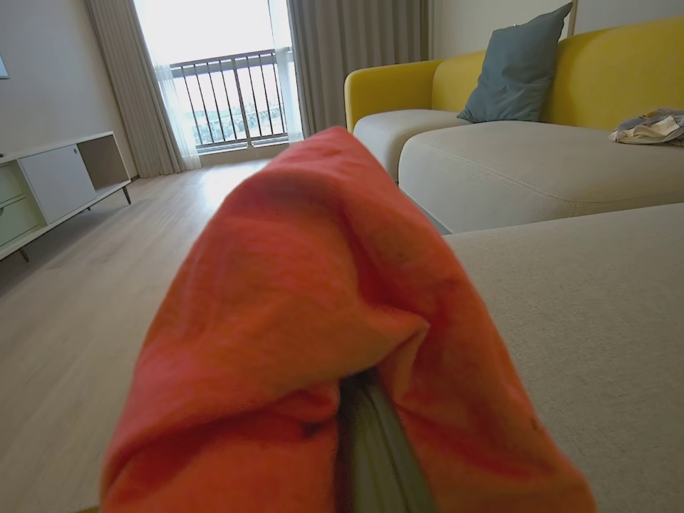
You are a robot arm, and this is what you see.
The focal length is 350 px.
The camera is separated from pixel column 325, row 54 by 3.13 meters.
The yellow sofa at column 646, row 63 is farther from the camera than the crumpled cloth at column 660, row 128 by 0.20 meters.
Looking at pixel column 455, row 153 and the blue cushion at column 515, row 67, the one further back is the blue cushion at column 515, row 67.
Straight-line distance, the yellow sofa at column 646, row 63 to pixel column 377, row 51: 2.55 meters.
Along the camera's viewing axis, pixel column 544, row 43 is 1.38 meters out.
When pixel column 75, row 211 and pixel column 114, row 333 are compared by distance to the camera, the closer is pixel column 114, row 333.
